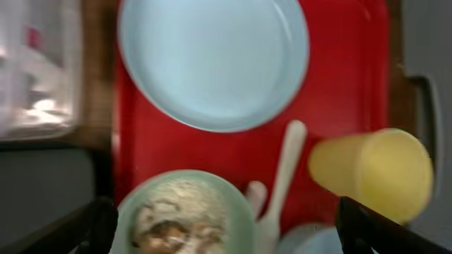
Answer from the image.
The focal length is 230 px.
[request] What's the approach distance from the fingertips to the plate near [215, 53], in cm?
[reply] 17.9 cm
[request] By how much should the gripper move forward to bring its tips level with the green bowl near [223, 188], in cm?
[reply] 11.5 cm
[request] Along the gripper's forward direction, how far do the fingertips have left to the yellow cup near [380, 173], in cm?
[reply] 10.4 cm
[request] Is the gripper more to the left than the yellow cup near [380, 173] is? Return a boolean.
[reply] true
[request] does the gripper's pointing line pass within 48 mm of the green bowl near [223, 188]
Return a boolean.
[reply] false
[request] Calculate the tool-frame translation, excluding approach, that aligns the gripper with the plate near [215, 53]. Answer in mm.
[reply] 11 mm left, 37 mm up
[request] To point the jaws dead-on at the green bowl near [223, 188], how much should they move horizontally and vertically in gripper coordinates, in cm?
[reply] 0.2 cm left, 8.8 cm down
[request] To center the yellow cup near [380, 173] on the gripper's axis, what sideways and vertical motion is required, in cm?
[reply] 14.7 cm right, 6.1 cm down
